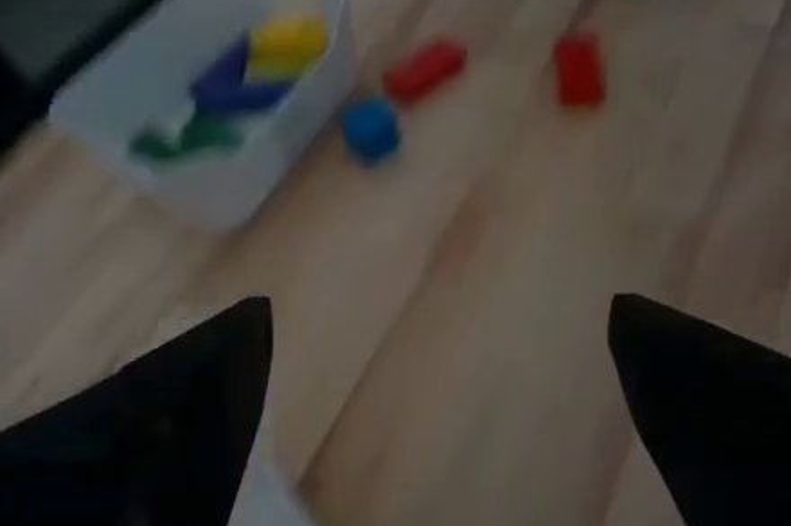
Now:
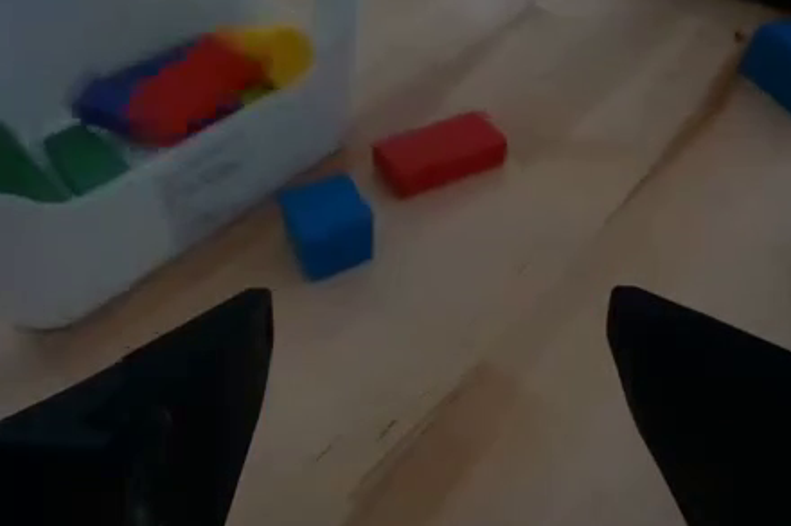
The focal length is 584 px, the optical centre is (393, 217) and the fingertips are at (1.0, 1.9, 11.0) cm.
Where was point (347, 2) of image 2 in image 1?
out of view
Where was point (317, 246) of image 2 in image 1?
[366, 146]
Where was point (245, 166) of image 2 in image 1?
[311, 110]
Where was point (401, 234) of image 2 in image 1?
[413, 125]
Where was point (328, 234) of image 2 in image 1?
[371, 138]
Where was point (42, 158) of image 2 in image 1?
[179, 137]
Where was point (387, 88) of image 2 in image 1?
[377, 34]
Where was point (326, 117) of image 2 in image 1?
[348, 66]
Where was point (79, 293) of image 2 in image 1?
[241, 205]
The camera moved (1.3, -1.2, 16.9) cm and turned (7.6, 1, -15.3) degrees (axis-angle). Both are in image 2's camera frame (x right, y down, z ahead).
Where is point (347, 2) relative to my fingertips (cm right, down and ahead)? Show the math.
In image 1: out of view, so can't triangulate
Depth by eye ≈ 25.3 cm
Right of the camera = (x - centre x) · depth / focal length = (347 - 393) · 25.3 / 584 = -2.0 cm
Down from the camera = (y - centre y) · depth / focal length = (2 - 217) · 25.3 / 584 = -9.3 cm
Offset = (right, down, depth) - fingertips = (-2.0, -9.3, 25.3) - (1.0, 1.9, 11.0) = (-3.0, -11.2, 14.3) cm
Is that point where the fingertips would close? no
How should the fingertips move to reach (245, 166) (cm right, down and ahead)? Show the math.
In image 1: (311, 110)
Lens distortion: small
Corrected for the turn = (311, 110) rotated by (-7.6, -1, 15.3) degrees = (323, 169)
Disparity in x = 323 - 245 = 78 px
Pixels from centre = 323 - 393 = -70 px
Depth = (focal length · move right - pixels from centre · move ahead) / disparity = (584 · 1.3 - (-70) · 16.9) / 78 = (759.2 - (-1183)) / 78 = 1942.2 / 78 = 24.9 cm
Right of the camera = (x - centre x) · depth / focal length = (245 - 393) · 24.9 / 584 = -6.3 cm
Down from the camera = (y - centre y) · depth / focal length = (166 - 217) · 24.9 / 584 = -2.2 cm
Offset = (right, down, depth) - fingertips = (-6.3, -2.2, 24.9) - (1.0, 1.9, 11.0) = (-7.3, -4.1, 13.9) cm
Is that point where the fingertips would close? no
